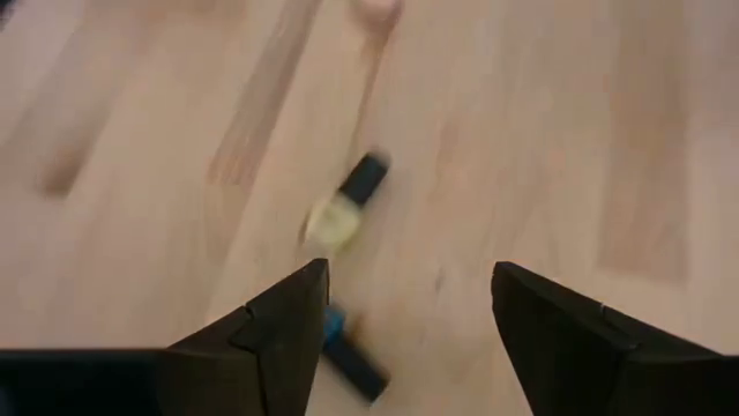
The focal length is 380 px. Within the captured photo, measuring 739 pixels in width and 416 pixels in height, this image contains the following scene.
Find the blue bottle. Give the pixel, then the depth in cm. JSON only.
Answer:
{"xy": [350, 355], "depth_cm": 16.8}

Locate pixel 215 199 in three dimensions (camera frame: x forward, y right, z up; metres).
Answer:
(0.196, -0.083, 0.005)

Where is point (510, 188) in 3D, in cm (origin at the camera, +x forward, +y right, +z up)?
(20.3, 7.6, 1.1)

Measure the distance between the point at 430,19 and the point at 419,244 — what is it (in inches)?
5.70

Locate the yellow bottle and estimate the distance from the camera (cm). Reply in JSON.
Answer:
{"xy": [344, 208], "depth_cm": 18.8}

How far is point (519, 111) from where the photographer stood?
0.710ft

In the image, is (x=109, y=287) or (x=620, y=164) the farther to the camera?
(x=620, y=164)

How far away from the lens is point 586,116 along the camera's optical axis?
0.216 m

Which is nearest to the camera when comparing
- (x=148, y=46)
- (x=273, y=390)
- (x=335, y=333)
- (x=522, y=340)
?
(x=273, y=390)

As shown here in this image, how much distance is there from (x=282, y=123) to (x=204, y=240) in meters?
0.077

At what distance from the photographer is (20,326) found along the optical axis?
0.577ft

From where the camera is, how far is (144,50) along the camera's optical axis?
0.221 meters

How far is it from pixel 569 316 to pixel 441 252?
0.123 metres

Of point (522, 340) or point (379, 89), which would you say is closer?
point (522, 340)

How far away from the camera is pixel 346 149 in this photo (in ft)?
0.678

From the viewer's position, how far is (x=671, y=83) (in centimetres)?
22.4

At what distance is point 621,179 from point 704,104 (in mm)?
78

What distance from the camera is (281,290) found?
0.081 m

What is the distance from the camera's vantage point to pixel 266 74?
0.718 feet
